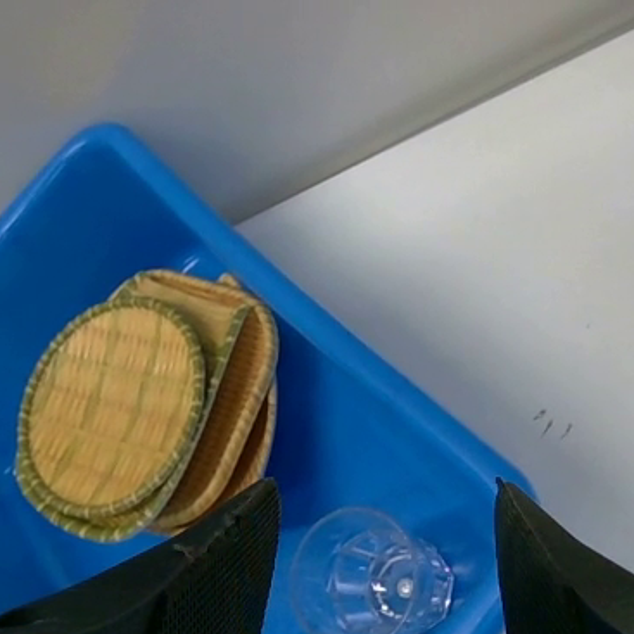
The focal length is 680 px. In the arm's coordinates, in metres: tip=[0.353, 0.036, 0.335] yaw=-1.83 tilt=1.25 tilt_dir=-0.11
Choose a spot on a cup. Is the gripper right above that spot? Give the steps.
Cup: pixel (367, 579)
Spot straight below the gripper: (610, 601)
Error right in the image ≈ -0.142 m
Error up in the image ≈ 0.014 m
Image right, in the arm's axes = (cos(yaw), sin(yaw)) = (cos(-1.83), sin(-1.83)) = (-0.256, -0.967)
Image up, in the arm's axes = (-sin(yaw), cos(yaw)) = (0.967, -0.256)
Move = error right × image right + error up × image up = -0.142 × (-0.256, -0.967) + 0.014 × (0.967, -0.256) = (0.050, 0.134) m
Goal = tip + move = (0.353, 0.036) + (0.050, 0.134) = (0.403, 0.170) m
Length of the move = √(0.050² + 0.134²) = 0.143 m
Lined up (within 0.02 m)? 0.143 ≥ 0.02, so no
